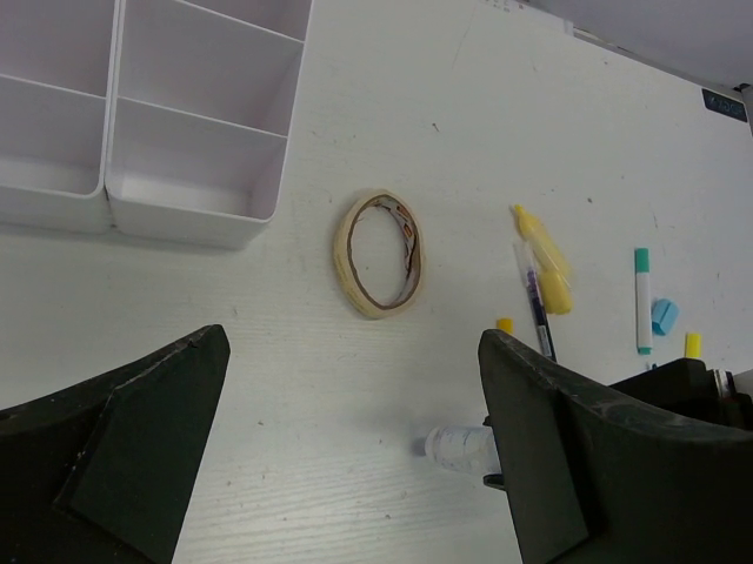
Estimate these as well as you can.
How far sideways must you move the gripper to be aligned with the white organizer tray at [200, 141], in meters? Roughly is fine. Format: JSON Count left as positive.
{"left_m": 0.10}
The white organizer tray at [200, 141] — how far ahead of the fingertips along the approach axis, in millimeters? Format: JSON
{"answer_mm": 161}
